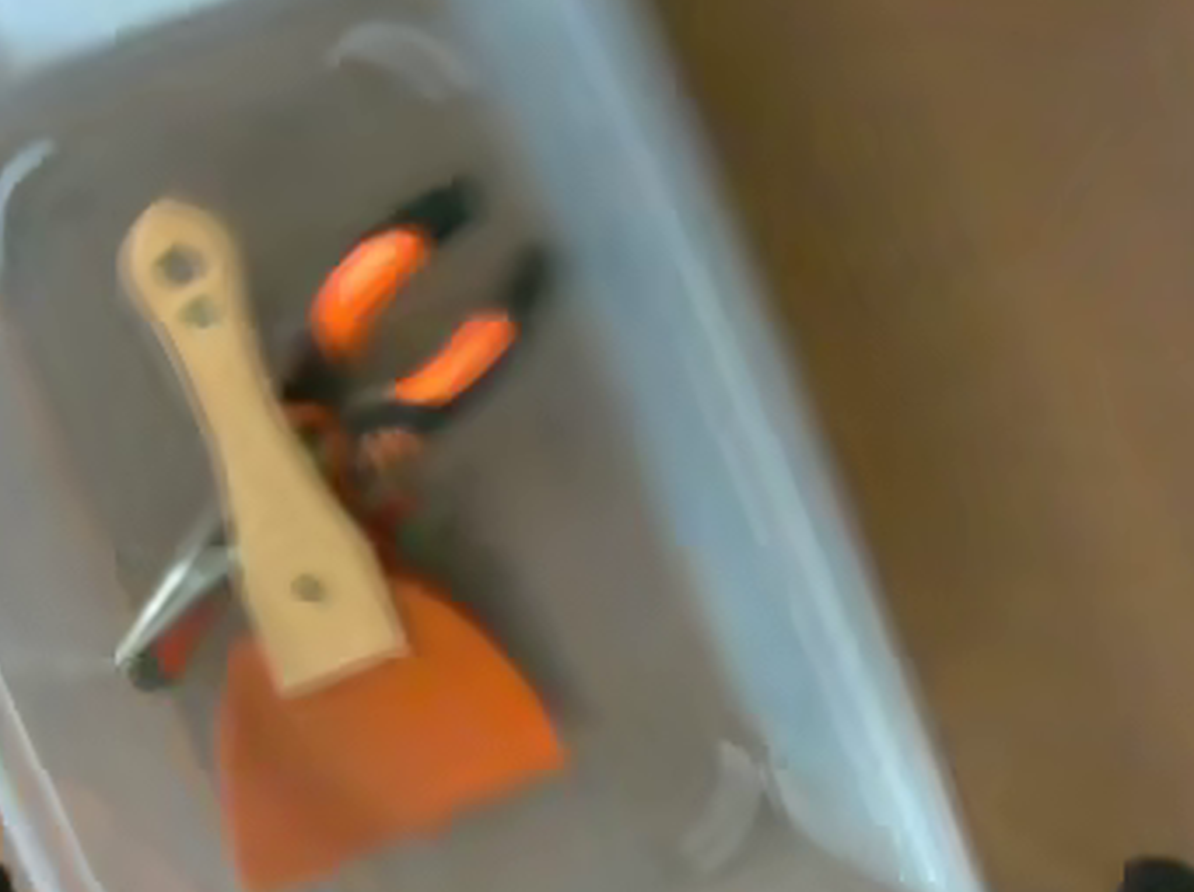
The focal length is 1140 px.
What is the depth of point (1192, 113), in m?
0.398
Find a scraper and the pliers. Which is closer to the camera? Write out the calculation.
Scraper: pixel (257, 452), depth ≈ 31.1 cm
Pliers: pixel (369, 292), depth ≈ 34.9 cm
Compare the depths: 31.1 < 34.9
Closer: scraper
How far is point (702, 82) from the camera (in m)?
0.372
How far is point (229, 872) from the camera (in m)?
0.344
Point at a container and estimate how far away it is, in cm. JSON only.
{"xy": [828, 624], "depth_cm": 37.5}
